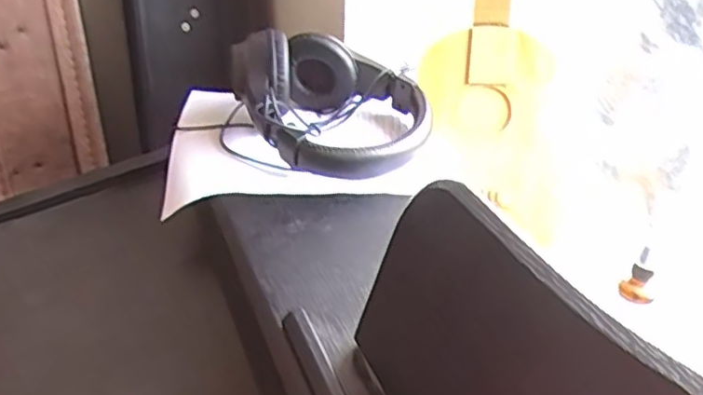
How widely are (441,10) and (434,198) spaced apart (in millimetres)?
634

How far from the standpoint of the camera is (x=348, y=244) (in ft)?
1.631

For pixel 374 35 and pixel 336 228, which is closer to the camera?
pixel 336 228

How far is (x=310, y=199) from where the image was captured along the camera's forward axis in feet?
1.837

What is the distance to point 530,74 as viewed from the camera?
686 mm

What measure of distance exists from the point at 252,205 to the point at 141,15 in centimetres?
62.2

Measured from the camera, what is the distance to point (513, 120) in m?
0.690

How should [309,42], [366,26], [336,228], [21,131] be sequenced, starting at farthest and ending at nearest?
1. [21,131]
2. [366,26]
3. [309,42]
4. [336,228]

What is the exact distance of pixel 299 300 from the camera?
1.425 feet

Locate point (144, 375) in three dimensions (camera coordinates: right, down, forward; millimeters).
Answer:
(-159, 137, 516)

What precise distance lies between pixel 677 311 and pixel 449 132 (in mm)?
281

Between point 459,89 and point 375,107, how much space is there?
91 millimetres

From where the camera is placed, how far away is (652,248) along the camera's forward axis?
1.949 feet

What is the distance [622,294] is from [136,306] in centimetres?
43.9

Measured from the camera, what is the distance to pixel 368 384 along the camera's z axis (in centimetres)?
38.1

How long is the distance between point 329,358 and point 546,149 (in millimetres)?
412

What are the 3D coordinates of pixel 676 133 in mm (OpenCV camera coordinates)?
(358, -70, 714)

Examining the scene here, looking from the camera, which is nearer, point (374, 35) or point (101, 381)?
point (101, 381)

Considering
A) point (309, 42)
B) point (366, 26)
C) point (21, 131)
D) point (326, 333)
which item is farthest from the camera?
point (21, 131)

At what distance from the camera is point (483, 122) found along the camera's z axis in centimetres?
69.0

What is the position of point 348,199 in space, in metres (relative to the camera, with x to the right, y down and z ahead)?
(-0.002, 0.002, 0.560)

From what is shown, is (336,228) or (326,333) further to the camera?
(336,228)

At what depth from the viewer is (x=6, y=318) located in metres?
0.490
